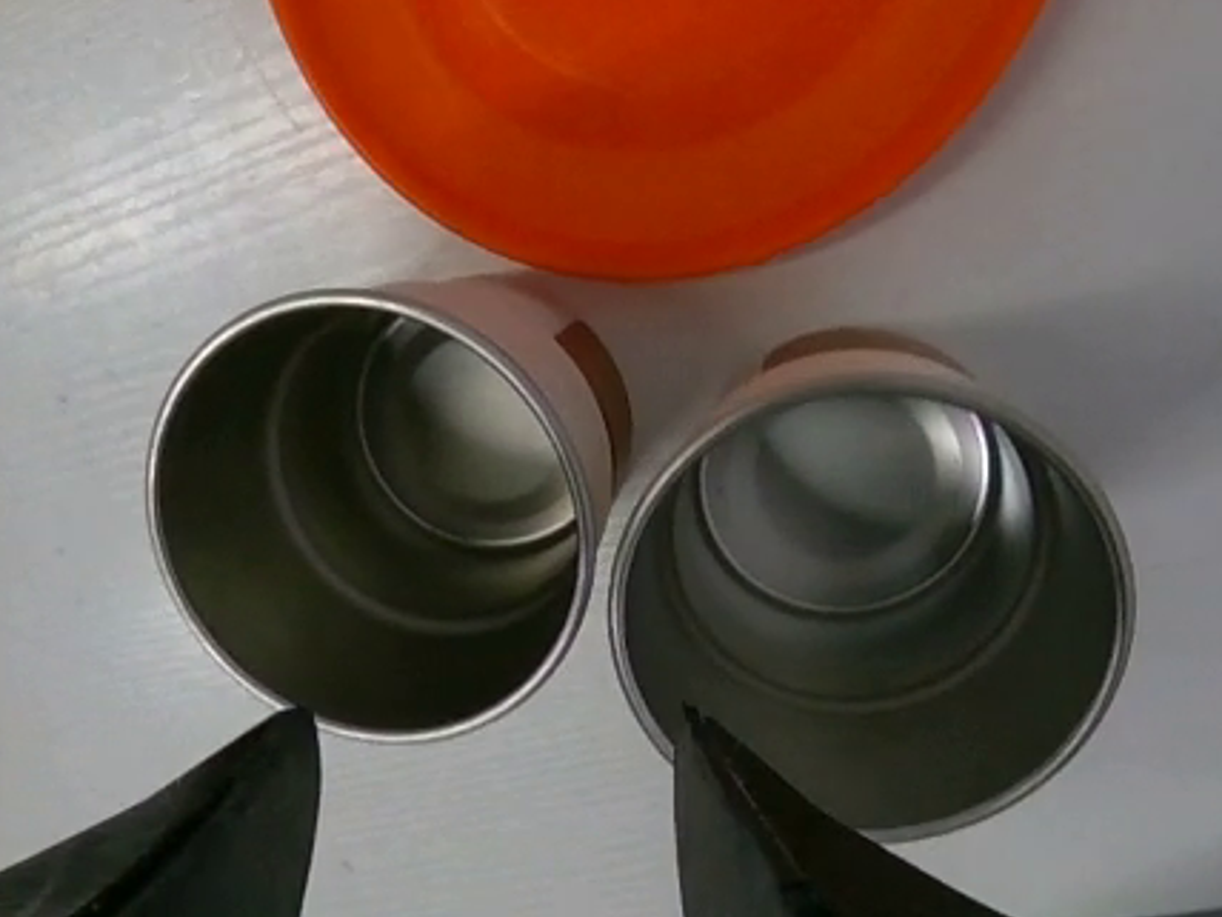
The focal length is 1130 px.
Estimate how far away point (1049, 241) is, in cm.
22.0
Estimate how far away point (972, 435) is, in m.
0.237
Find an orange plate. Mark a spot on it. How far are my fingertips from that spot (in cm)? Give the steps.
Where the fingertips would meet: at (489, 743), depth ≈ 14.9 cm
Orange plate: at (626, 101), depth ≈ 22.1 cm
Forward = object depth - fingertip depth = 22.1 - 14.9 = 7.2 cm
Right of the fingertips ≈ 2.4 cm
Down from the fingertips ≈ -11.8 cm
Total distance = √(forward² + right² + down²) = √(7.2² + 2.4² + (-11.8)²) = 14.0 cm
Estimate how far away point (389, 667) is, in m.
0.216
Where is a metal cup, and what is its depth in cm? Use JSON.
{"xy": [872, 572], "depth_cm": 25.0}
